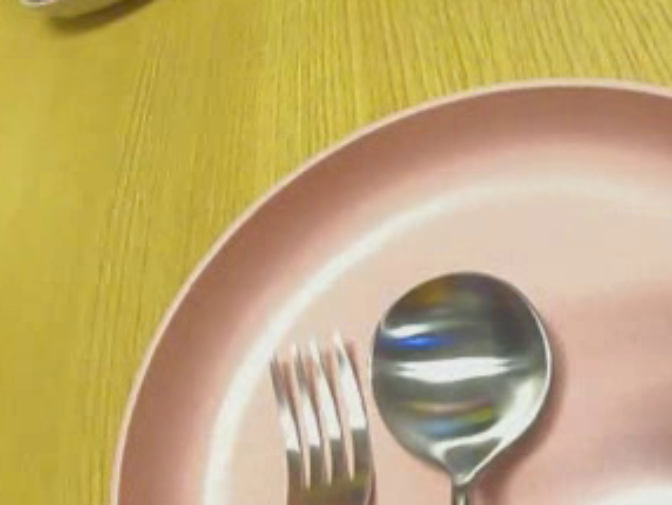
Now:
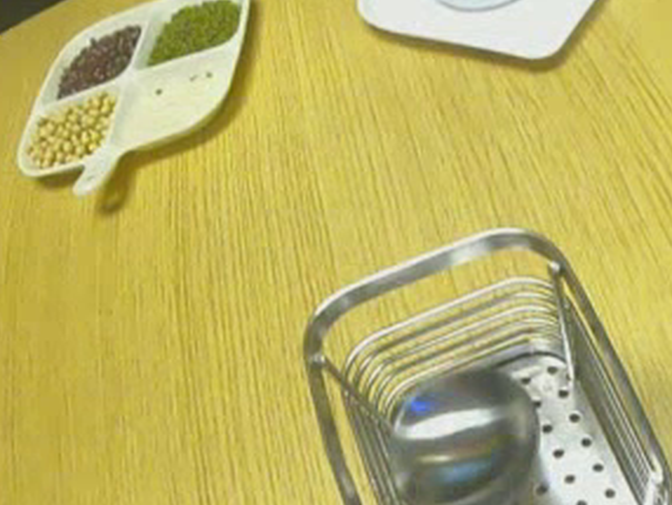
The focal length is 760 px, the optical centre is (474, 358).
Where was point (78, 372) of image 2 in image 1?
out of view
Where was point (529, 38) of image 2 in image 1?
out of view
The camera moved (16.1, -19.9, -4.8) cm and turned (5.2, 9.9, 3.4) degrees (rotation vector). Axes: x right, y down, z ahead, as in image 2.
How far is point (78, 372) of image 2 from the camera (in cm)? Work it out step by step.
Match in image 1: out of view, so can't triangulate
Depth by eye ~ 33.2 cm
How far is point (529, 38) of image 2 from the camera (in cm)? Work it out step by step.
Match in image 1: out of view, so can't triangulate
Depth by eye ~ 34.7 cm
